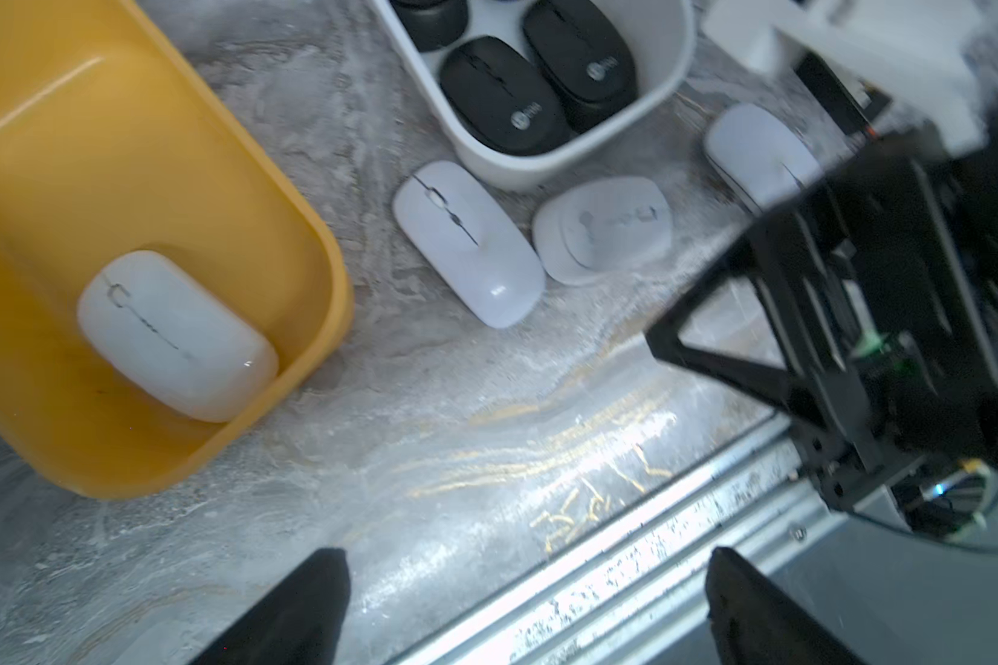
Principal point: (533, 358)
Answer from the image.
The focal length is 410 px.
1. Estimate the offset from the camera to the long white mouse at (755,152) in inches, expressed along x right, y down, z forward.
(6.5, -5.1, 11.5)
